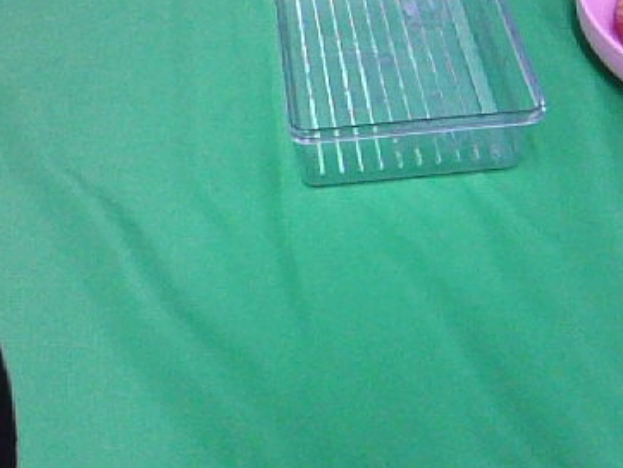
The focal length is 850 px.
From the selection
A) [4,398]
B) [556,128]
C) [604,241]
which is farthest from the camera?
[556,128]

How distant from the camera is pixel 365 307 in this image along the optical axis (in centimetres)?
41.7

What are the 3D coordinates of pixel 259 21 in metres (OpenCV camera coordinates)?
(-0.034, -0.138, 0.545)

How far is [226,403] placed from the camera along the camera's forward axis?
0.390m

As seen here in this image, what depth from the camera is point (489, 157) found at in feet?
1.508

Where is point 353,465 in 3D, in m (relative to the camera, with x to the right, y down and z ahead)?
(0.018, 0.098, 0.371)

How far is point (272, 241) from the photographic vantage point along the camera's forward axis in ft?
1.447

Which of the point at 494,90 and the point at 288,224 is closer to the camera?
the point at 288,224

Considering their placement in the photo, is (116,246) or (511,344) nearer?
(511,344)

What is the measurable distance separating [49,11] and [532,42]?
0.312 m

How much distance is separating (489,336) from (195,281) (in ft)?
0.480

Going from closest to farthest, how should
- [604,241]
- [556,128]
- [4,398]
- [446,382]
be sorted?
[4,398] → [446,382] → [604,241] → [556,128]

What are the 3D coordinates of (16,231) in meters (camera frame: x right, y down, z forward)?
(-0.152, -0.002, 0.449)

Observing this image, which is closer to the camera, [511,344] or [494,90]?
[511,344]

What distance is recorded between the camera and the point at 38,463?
37.7cm

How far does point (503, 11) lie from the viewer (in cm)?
47.2

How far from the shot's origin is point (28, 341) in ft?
1.347

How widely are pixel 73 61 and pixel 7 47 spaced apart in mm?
44

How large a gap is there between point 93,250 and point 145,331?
2.26 inches

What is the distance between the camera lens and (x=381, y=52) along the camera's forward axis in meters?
0.525

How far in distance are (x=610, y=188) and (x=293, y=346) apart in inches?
7.68

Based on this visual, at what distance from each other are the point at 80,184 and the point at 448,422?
0.761 ft

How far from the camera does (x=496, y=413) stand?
1.256ft
